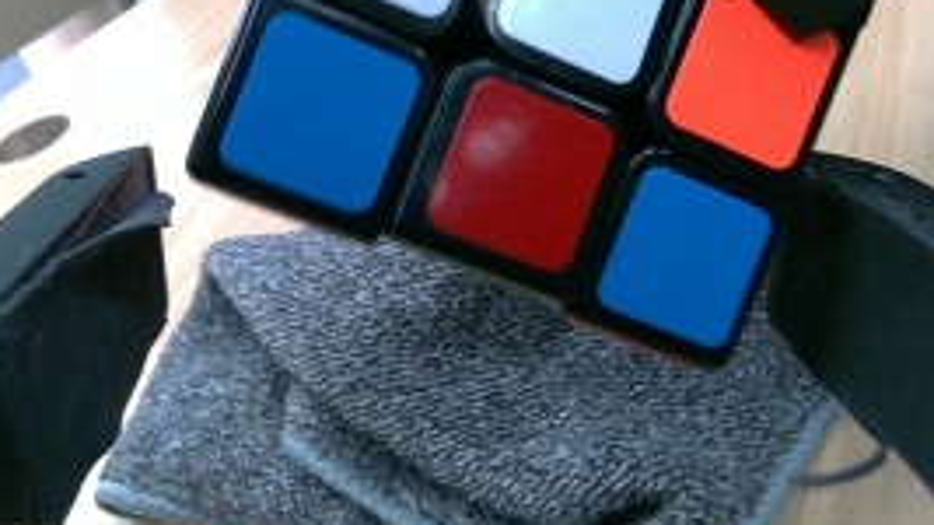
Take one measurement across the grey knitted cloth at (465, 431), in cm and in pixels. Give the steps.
Real size: about 16.6 cm
Edges: (158, 370), (786, 495)
Size in the image = sqrt((786 - 158)^2 + (495 - 370)^2) = 640 px
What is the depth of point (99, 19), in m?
1.825
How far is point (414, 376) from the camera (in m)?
0.176
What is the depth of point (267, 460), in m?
0.185
